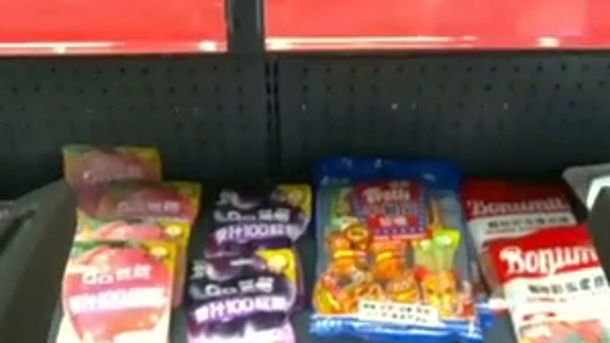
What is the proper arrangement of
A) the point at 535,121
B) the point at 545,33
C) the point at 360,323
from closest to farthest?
the point at 545,33 → the point at 360,323 → the point at 535,121

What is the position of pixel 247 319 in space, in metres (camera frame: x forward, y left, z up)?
(0.634, 0.054, -0.142)

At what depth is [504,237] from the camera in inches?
27.42

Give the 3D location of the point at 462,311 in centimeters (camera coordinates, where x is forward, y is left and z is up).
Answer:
(63.0, -14.7, -13.2)

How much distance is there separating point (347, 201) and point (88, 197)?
0.952 feet

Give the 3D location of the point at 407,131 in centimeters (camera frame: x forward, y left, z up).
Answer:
(76.0, -11.3, 4.2)

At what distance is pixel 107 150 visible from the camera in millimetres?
770

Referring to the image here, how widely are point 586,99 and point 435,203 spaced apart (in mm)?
197

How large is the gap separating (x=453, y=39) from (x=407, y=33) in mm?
22

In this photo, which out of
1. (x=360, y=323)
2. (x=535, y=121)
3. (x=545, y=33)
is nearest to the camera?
(x=545, y=33)

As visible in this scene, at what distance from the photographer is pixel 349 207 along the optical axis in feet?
2.336

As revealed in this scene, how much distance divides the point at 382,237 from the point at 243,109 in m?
0.203

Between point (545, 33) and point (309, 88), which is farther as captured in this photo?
point (309, 88)

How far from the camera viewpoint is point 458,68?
2.336 ft

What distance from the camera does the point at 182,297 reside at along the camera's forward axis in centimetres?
66.2

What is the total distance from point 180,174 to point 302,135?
15.3 centimetres

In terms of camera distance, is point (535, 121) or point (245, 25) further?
point (535, 121)

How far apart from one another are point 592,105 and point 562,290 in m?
0.223

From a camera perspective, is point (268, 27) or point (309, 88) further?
point (309, 88)

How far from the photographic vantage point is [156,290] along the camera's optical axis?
63.8 cm

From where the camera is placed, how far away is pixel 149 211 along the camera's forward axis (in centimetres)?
72.9

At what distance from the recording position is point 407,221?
70.3cm

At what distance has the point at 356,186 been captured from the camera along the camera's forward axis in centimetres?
73.5
